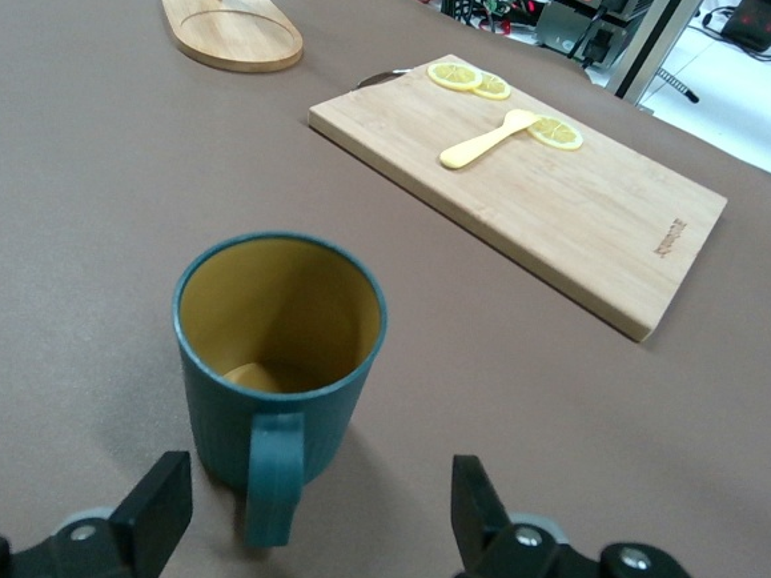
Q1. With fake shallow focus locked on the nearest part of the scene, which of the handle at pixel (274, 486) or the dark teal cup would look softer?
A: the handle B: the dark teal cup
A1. B

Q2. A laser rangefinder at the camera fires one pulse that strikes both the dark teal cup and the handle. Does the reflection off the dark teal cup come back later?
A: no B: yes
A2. B

